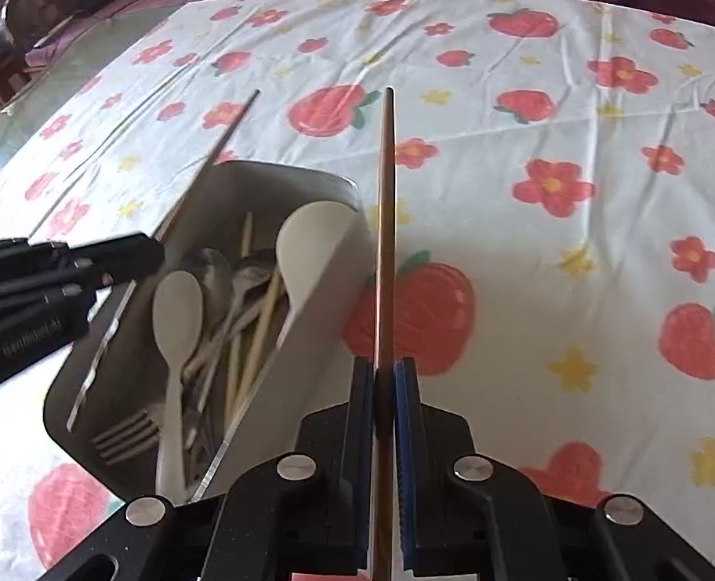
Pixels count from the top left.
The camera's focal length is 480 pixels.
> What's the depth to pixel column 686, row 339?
22.6 cm
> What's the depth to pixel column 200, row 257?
30.6 cm
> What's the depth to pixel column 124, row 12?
118.4 cm
